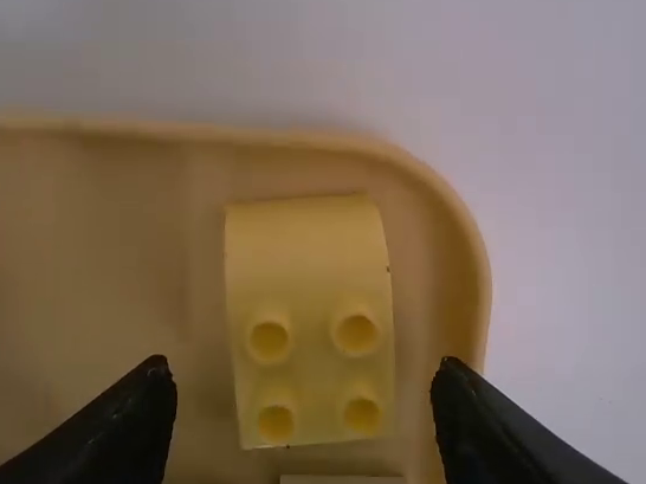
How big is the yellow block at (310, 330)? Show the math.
Real size ≈ 5.0 cm
Opposite edges: (301, 199), (319, 442)
Size in the image = sqrt((319 - 301)^2 + (442 - 199)^2) = 244 px
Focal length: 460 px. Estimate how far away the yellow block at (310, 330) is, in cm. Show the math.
Distance from the camera = focal length * real size / size in the image = 460 * 5.0 / 244 = 9.4 cm
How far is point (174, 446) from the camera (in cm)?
11.4
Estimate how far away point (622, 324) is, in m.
0.12
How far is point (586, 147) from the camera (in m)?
0.11
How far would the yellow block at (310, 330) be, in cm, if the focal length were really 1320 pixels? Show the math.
Distance from the camera = focal length * real size / size in the image = 1320 * 5.0 / 244 = 27.0 cm
